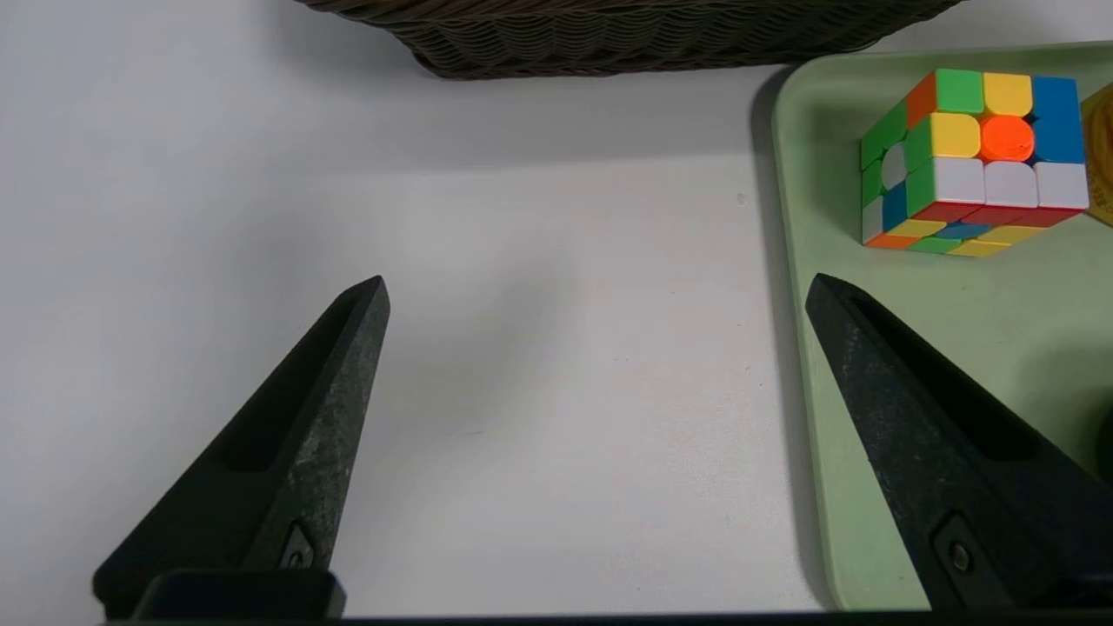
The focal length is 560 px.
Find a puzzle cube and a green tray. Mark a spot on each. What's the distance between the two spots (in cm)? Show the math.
Puzzle cube: pixel (976, 149), depth ~ 21.1 cm
Green tray: pixel (1010, 309), depth ~ 25.4 cm
Offset in the image plane ~ 7.9 cm
Depth offset = 25.4 - 21.1 = 4.3 cm
Total distance = sqrt(offset in the image plane**2 + depth offset**2) = sqrt(7.9**2 + 4.3**2) = 9.0 cm
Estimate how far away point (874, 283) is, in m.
0.259
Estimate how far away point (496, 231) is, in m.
0.272
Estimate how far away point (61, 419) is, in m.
0.262
